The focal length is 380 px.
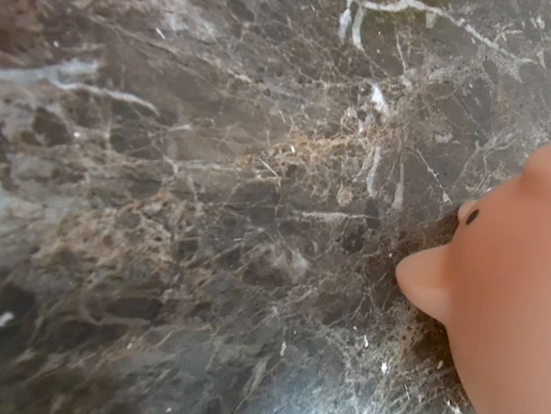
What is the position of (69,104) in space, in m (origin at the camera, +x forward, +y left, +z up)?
(0.123, 0.055, 0.026)

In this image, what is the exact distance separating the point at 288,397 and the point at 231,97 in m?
0.101

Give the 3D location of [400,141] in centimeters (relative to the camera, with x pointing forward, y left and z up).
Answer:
(17.9, -6.2, 3.0)

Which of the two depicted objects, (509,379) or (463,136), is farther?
(463,136)

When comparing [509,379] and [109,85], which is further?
[109,85]

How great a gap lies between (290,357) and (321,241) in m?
0.042

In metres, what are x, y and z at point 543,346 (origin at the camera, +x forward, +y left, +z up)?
(0.096, -0.079, -0.039)

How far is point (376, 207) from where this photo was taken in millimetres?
163

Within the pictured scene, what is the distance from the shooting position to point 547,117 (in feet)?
0.846

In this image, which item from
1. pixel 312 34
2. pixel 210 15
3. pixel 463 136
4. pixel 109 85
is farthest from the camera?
pixel 463 136

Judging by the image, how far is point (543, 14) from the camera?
291 millimetres

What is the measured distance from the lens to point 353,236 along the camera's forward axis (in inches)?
6.09

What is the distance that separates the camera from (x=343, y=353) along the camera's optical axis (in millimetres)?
140

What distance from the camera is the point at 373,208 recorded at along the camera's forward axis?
16.2 cm

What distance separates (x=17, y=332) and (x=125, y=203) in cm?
3.9

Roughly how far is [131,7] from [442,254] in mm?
133

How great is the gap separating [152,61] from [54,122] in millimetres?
34

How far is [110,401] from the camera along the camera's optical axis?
0.357 ft

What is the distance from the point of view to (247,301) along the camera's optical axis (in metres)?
0.130

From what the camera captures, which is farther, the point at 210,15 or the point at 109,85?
the point at 210,15

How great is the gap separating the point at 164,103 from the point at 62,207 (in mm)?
42

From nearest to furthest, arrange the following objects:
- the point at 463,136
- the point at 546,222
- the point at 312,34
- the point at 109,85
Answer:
the point at 546,222
the point at 109,85
the point at 312,34
the point at 463,136

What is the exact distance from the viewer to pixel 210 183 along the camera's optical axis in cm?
13.4
